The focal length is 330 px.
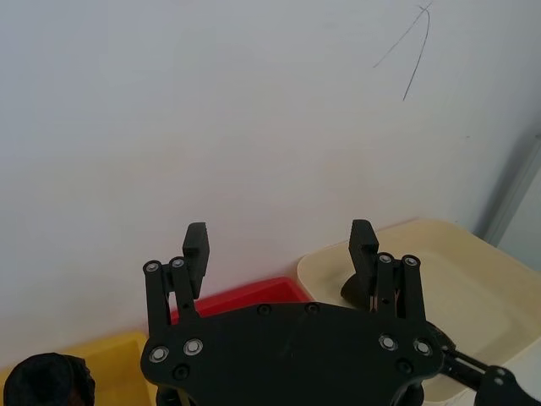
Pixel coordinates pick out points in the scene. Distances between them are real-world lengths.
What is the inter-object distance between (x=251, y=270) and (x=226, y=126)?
0.680 feet

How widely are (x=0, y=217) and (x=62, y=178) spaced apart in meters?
0.057

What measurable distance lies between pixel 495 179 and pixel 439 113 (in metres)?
0.328

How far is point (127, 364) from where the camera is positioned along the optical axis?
379mm

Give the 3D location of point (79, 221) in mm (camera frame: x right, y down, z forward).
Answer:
(-178, 13, 309)

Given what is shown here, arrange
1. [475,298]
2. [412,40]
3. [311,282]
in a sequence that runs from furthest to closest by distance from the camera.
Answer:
1. [475,298]
2. [311,282]
3. [412,40]

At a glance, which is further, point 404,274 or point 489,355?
point 489,355

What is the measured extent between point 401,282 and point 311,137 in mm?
292

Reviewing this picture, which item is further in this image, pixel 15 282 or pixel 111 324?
pixel 111 324

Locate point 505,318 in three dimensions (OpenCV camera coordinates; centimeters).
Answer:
(37.7, 17.9, 53.1)

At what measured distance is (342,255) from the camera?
541 mm

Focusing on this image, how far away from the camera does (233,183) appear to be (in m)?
0.380

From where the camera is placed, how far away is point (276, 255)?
0.473 meters

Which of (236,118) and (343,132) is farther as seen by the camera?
(343,132)

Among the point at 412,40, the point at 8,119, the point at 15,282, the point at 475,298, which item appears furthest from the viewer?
the point at 475,298

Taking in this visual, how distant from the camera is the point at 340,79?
15.46 inches

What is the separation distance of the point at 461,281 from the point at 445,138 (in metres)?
0.258

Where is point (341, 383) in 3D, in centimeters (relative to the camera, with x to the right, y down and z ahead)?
(1.9, 4.7, 8.8)

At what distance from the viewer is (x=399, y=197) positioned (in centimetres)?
57.0

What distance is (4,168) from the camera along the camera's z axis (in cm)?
26.1

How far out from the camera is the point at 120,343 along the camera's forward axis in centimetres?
36.4

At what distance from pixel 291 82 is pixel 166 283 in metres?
0.282

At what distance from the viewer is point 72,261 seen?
1.058 ft
